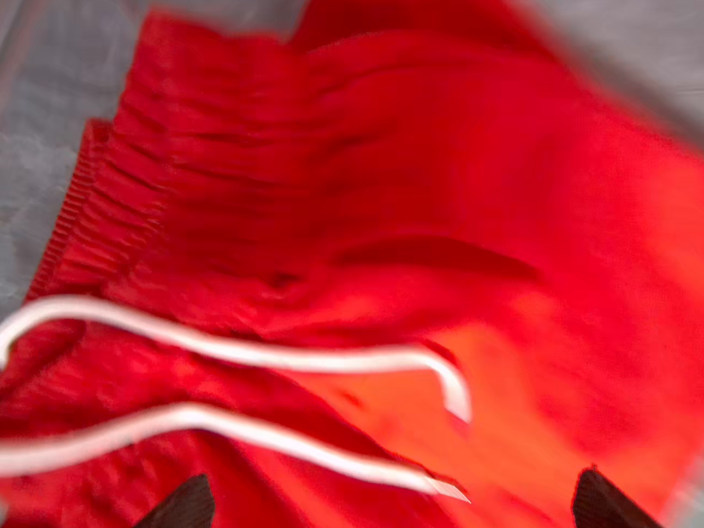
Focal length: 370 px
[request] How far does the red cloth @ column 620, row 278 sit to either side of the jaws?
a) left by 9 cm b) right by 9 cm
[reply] b
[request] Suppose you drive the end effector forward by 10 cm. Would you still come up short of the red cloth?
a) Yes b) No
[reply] b
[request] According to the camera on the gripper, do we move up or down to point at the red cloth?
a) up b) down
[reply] a
